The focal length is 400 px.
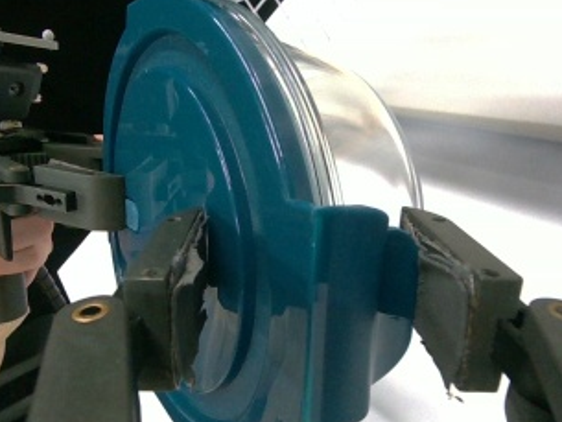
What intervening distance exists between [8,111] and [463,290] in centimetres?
25.7

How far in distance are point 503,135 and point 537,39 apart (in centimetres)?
6.3

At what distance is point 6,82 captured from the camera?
8.58 inches

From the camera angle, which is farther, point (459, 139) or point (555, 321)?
point (459, 139)

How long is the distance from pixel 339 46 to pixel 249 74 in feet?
1.033

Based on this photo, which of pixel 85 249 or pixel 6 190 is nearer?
pixel 6 190

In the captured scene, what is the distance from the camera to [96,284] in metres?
0.405

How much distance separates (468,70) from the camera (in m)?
0.262

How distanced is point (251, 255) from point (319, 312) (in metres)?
0.021

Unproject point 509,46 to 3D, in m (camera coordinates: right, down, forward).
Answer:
(0.142, -0.102, 0.253)

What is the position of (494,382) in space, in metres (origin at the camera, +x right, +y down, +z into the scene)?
(0.038, 0.030, 0.071)

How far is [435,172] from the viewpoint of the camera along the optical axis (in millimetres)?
253

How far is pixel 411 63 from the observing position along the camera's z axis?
0.976ft

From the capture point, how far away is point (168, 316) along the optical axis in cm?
6.6

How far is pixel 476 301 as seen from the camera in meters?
0.068

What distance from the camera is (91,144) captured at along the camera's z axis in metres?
0.244

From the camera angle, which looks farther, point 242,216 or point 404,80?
point 404,80
